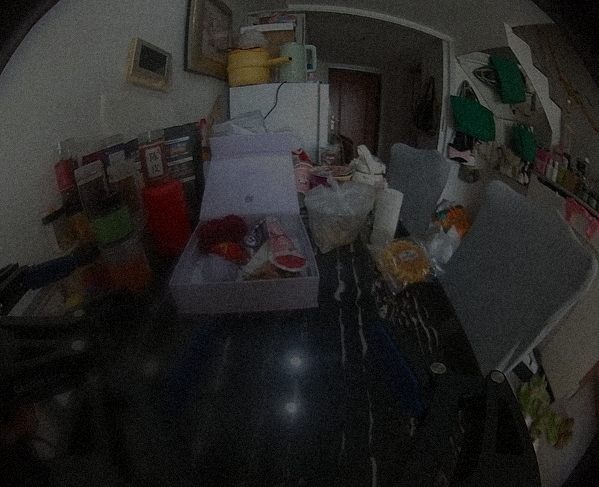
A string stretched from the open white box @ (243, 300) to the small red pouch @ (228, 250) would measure 12.0 cm.
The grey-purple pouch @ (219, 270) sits 37.2 cm from the camera.
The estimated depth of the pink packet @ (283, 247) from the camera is 37.7 cm.
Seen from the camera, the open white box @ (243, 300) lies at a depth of 32.4 cm.
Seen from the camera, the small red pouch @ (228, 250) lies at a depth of 40.7 cm.
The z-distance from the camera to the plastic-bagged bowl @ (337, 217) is 43.6 cm.
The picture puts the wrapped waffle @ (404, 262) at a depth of 36.0 cm.
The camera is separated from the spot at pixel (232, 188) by 51.5 cm.
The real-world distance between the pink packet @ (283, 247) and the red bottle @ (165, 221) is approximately 25.3 cm.
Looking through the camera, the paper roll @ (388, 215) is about 44.9 cm away.
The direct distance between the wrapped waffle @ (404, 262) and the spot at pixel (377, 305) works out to 8.8 cm.
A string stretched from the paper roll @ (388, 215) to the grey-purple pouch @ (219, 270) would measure 34.6 cm.
